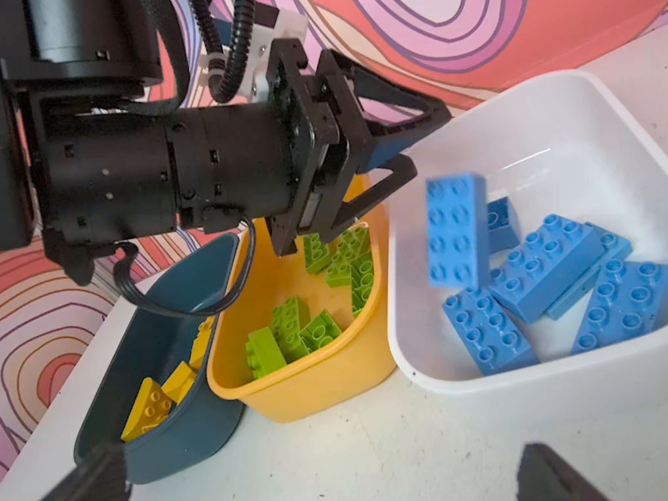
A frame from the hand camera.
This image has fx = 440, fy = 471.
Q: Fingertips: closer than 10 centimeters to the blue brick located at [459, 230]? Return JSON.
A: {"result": false}
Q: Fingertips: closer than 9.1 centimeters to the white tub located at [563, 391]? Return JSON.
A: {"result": false}
